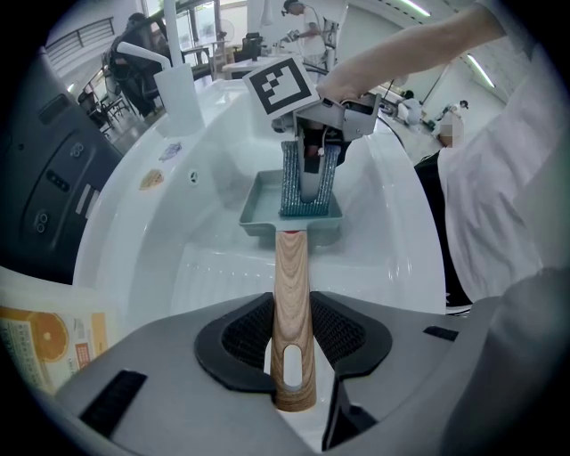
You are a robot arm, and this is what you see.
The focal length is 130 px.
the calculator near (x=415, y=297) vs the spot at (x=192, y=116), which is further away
not in view

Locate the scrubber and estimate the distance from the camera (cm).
(x=290, y=187), 19.1 centimetres

